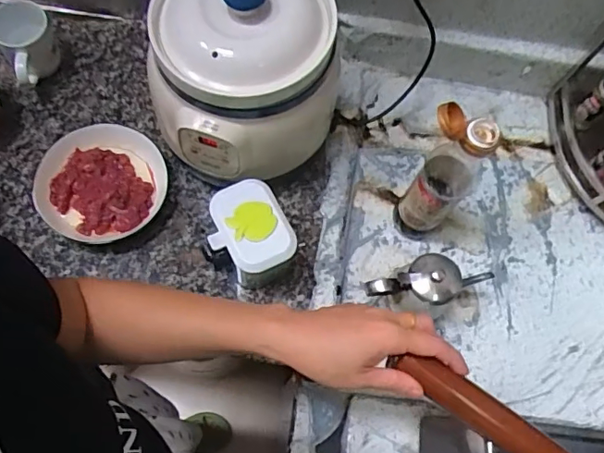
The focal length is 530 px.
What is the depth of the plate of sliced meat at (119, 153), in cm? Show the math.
Endpoints: (33, 183), (168, 183)
True size ≈ 18.5 cm
Size in the image = 168 - 33 = 135 px
Depth = focal length · true size / size in the image = 530 · 18.5 / 135 = 72.6 cm
